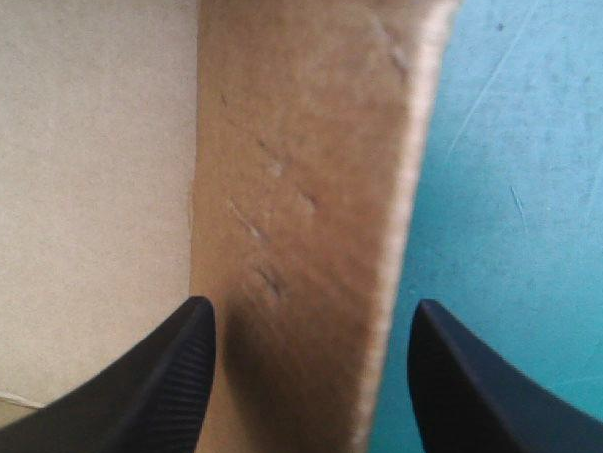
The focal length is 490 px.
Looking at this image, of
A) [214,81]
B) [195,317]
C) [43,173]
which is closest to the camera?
[195,317]

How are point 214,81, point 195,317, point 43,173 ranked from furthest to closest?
point 43,173, point 214,81, point 195,317

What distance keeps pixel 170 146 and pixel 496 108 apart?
0.110 meters

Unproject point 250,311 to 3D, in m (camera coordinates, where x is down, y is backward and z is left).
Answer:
(0.020, -0.121, 0.012)

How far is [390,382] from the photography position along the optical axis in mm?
192

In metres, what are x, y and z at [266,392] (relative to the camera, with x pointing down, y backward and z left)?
(0.039, -0.117, 0.008)

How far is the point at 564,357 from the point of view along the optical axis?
178mm

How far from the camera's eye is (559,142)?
0.156 m

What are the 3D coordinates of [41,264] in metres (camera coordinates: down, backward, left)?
(0.015, -0.195, 0.101)

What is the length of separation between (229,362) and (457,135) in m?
0.100

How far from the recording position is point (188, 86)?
0.165 metres

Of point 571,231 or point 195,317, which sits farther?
point 571,231

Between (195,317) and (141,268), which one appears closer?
(195,317)

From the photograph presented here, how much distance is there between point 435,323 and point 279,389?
0.122ft

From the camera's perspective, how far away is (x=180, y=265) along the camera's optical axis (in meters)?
0.184

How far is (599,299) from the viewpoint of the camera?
169 millimetres

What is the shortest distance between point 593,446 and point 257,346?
72mm

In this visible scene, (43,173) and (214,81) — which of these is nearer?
(214,81)

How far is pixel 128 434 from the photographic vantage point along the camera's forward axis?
0.069 metres

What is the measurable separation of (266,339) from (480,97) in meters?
0.103

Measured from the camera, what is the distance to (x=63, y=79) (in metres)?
0.170

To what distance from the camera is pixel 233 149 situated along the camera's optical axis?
4.98 inches

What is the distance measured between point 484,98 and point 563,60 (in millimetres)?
25
